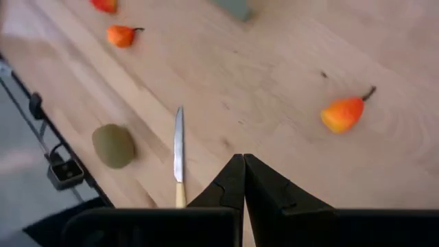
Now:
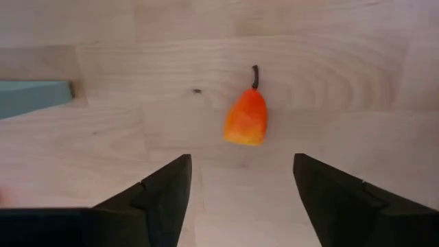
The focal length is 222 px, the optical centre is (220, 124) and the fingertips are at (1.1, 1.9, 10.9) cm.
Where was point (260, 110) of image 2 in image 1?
[357, 112]
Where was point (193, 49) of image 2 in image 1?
[346, 49]
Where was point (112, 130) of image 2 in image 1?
[249, 58]
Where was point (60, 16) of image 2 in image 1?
out of view
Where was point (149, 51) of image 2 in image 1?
[316, 30]
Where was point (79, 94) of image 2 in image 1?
[249, 22]
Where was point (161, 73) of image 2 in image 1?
[310, 48]
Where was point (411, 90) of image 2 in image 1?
out of view
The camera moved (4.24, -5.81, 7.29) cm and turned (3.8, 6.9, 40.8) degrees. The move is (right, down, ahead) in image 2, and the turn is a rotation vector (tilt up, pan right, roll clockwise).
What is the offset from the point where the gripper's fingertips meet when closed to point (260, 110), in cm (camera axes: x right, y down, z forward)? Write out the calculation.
Same point in image 1: (357, 112)
Lens distortion: small
Without the rotation = (357, 112) rotated by (-3.8, -6.9, -40.8) degrees = (290, 54)
Disparity in y = 54 - 110 = -56 px
Pixels from centre = 54 - 124 = -70 px
Depth = (focal length * move down - pixels from centre * move ahead) / disparity = (222 * (-5.81) - (-70) * 7.29) / (-56) = (-1289.82 - (-510.3)) / (-56) = -779.52 / (-56) = 13.9 cm
Right of the camera = (x - centre x) * depth / focal length = (260 - 220) * 13.9 / 222 = 2.5 cm
Down from the camera = (y - centre y) * depth / focal length = (110 - 124) * 13.9 / 222 = -0.9 cm
From the fingertips = (right, down, depth) - fingertips = (2.5, -0.9, 13.9) - (1.1, 1.9, 10.9) = (1.4, -2.8, 3.0) cm
Between the fingers? no
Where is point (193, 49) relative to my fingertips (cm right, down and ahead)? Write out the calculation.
Same point in image 1: (346, 49)
Lens distortion: small
Without the rotation = (346, 49) rotated by (-3.8, -6.9, -40.8) degrees = (244, 16)
Disparity in x = 244 - 193 = 51 px
Pixels from centre = 244 - 220 = 24 px
Depth = (focal length * move right - pixels from centre * move ahead) / disparity = (222 * 4.24 - 24 * 7.29) / 51 = (941.28 - 174.96) / 51 = 766.32 / 51 = 15.0 cm
Right of the camera = (x - centre x) * depth / focal length = (193 - 220) * 15.0 / 222 = -1.8 cm
Down from the camera = (y - centre y) * depth / focal length = (49 - 124) * 15.0 / 222 = -5.1 cm
From the fingertips = (right, down, depth) - fingertips = (-1.8, -5.1, 15.0) - (1.1, 1.9, 10.9) = (-2.9, -7.0, 4.1) cm
Between the fingers? no
